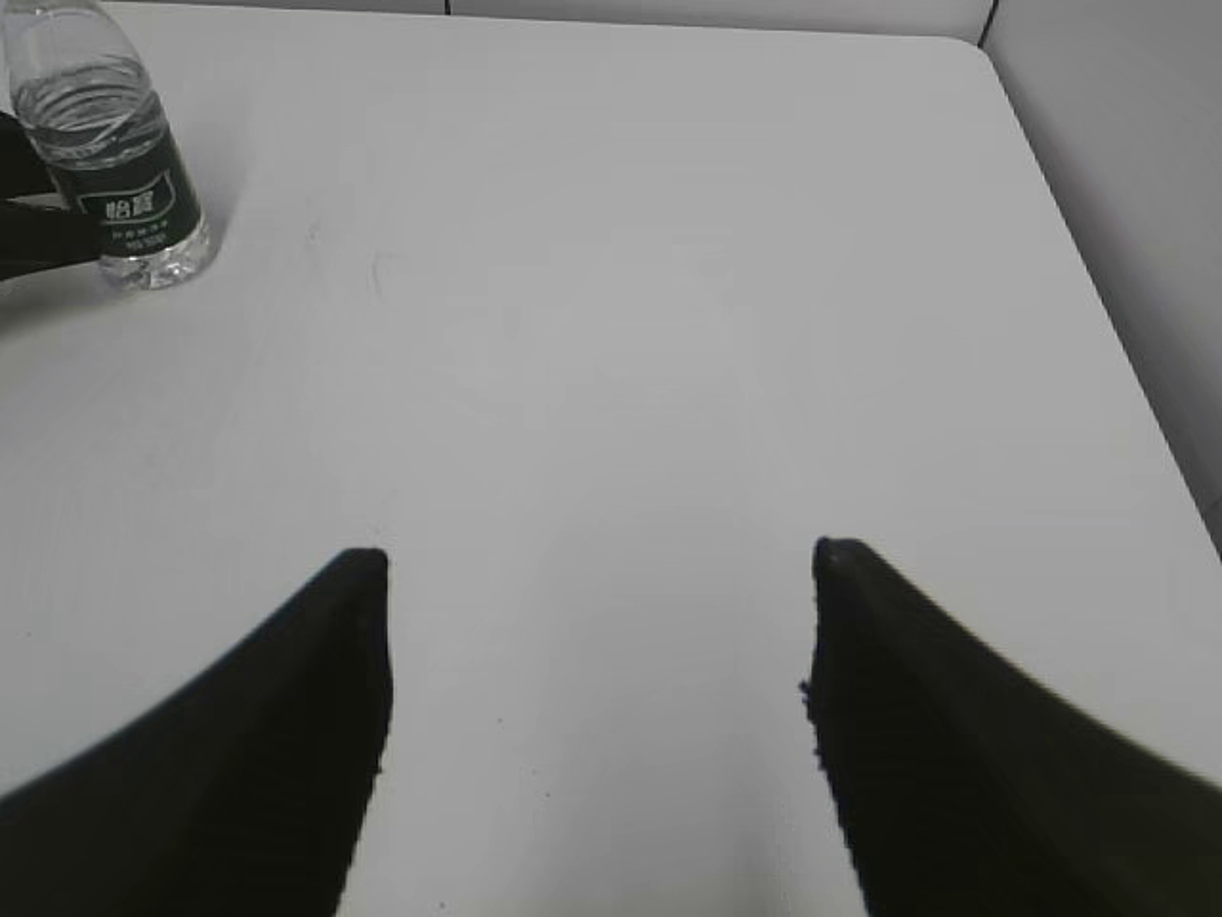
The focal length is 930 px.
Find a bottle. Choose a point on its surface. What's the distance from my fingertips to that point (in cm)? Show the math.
Where the fingertips would meet: pixel (606, 619), depth: about 12.1 cm
Bottle: pixel (121, 157), depth: about 42.5 cm
Forward = object depth - fingertip depth = 42.5 - 12.1 = 30.4 cm
Right of the fingertips: about -22.1 cm
Down from the fingertips: about -14.5 cm
Distance = sqrt(forward^2 + right^2 + down^2) = sqrt(30.4^2 + (-22.1)^2 + (-14.5)^2) = 40.3 cm
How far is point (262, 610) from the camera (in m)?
0.384
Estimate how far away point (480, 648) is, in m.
0.377
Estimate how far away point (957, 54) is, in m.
0.683
